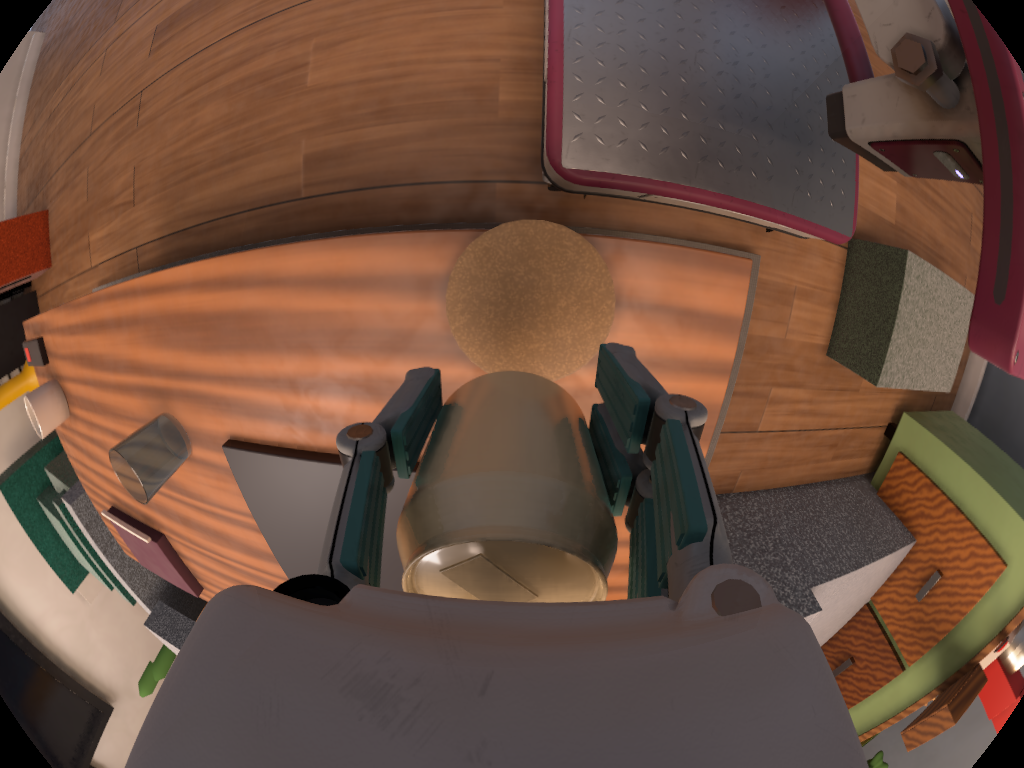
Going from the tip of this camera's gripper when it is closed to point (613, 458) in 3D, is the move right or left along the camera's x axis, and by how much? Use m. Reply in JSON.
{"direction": "right", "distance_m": 0.031}

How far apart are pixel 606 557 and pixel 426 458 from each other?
5.9 centimetres

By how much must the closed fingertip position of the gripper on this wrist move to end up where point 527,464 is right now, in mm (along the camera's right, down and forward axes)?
(2, 10, -43)

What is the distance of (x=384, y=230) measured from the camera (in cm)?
59.6

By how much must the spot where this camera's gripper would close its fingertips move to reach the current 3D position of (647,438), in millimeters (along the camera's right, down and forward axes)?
(36, 5, -35)

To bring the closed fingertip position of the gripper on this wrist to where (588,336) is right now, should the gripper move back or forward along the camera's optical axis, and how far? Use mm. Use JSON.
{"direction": "forward", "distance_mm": 101}

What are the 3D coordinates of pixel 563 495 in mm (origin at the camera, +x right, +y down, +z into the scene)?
(12, 27, 83)

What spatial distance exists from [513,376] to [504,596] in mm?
77

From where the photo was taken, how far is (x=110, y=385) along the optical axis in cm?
27.3

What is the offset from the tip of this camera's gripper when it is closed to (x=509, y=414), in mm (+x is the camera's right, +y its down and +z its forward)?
(-3, -1, -22)

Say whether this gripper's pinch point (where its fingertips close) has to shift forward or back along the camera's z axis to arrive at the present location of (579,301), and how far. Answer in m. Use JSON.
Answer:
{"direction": "forward", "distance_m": 0.091}

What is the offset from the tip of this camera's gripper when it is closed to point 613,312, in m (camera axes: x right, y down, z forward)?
(0.064, -0.056, 0.095)

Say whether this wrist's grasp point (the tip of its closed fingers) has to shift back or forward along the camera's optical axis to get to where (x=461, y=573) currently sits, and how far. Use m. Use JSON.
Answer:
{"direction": "back", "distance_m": 0.050}

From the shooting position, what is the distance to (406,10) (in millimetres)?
420

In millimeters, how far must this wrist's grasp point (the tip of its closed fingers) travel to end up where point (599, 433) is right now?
32

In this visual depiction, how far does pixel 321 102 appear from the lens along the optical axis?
1.657 feet

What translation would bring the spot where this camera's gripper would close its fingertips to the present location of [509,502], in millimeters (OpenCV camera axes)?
(-2, 17, -51)

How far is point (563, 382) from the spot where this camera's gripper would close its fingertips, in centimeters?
13.1

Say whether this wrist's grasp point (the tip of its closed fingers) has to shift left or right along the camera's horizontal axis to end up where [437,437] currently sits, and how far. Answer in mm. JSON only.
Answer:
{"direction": "left", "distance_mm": 26}

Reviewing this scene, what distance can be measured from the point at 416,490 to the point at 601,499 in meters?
0.049
